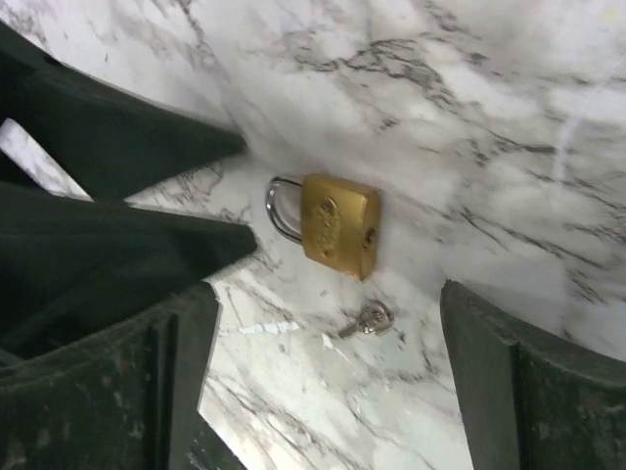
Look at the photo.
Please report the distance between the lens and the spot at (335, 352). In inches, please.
8.1 inches or so.
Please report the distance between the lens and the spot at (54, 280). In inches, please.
5.4 inches or so.
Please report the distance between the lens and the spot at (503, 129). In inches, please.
4.7 inches or so.
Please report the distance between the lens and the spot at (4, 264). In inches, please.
5.1 inches or so.
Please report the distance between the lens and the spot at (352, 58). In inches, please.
5.8 inches or so.
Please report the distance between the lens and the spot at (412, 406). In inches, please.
7.1 inches or so.
